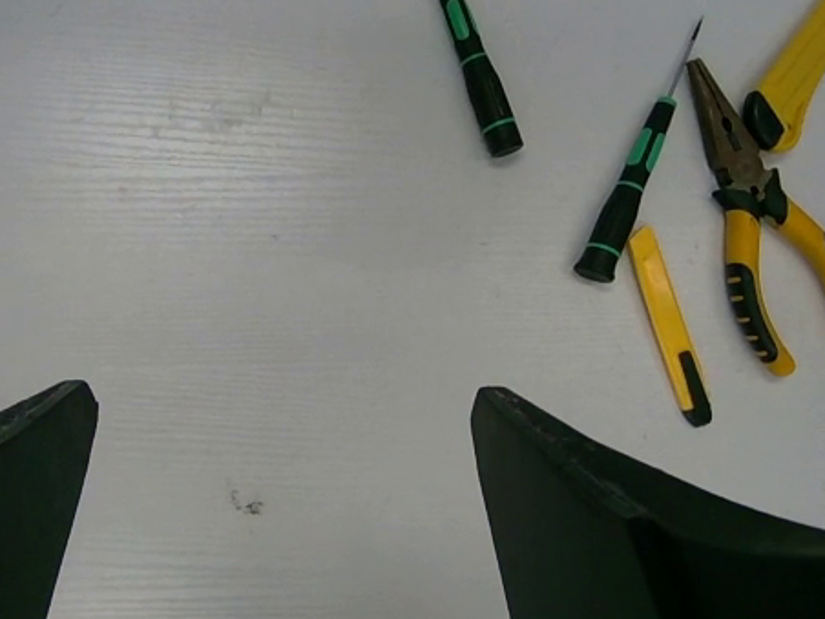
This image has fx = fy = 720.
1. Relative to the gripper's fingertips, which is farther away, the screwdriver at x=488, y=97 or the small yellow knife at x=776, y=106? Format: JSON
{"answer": "small yellow knife"}
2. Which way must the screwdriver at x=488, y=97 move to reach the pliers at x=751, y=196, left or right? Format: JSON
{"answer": "right"}
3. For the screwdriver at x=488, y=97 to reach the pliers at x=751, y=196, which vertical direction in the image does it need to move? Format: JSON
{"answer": "down"}
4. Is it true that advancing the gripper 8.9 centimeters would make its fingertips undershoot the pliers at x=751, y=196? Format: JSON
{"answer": true}
